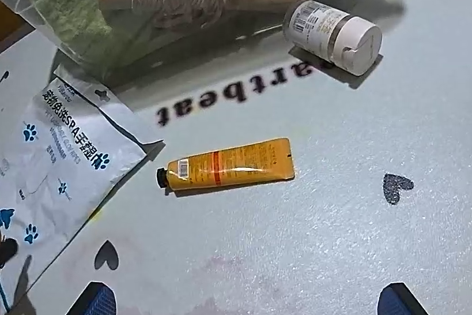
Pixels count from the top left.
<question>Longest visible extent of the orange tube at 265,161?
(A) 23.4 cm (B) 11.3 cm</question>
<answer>(B) 11.3 cm</answer>
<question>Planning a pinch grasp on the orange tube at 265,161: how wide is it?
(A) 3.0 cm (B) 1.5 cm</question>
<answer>(A) 3.0 cm</answer>
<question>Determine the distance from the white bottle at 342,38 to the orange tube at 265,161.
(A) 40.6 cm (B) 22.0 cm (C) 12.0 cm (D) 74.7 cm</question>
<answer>(C) 12.0 cm</answer>
